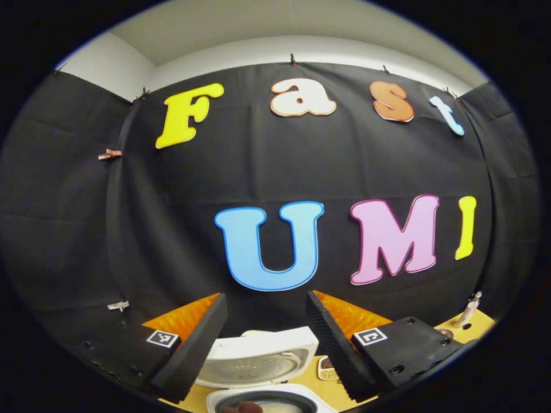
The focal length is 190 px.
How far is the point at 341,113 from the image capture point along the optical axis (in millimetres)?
558

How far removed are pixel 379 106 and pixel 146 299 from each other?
1.287 meters

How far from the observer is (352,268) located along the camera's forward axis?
0.505 meters

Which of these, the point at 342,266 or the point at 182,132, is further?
the point at 182,132

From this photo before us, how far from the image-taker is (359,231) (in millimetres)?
516

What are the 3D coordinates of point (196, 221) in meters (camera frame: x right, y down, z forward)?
(-0.257, 0.054, 0.558)

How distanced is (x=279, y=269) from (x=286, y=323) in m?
0.232

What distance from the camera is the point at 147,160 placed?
0.588 m

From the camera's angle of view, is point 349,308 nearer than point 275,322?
Yes

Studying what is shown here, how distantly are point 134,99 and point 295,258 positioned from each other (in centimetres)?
122.5

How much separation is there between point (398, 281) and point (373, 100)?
778 mm

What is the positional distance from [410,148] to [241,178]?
63.4 centimetres

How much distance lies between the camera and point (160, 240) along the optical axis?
1.818 ft

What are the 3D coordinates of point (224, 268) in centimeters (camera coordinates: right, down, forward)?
(-16.1, 22.4, 53.8)

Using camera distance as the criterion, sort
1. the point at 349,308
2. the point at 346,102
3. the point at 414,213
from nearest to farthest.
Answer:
the point at 349,308
the point at 414,213
the point at 346,102

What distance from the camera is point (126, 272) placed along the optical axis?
0.517 metres

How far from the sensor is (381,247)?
49.8cm

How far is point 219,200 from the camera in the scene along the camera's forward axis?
558mm

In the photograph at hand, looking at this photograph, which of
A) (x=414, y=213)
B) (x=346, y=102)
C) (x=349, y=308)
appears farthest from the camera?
(x=346, y=102)

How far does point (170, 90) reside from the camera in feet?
2.068

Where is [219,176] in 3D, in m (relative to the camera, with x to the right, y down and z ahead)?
(-0.180, -0.111, 0.566)

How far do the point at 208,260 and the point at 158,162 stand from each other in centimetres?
46.5

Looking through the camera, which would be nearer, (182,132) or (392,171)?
(392,171)
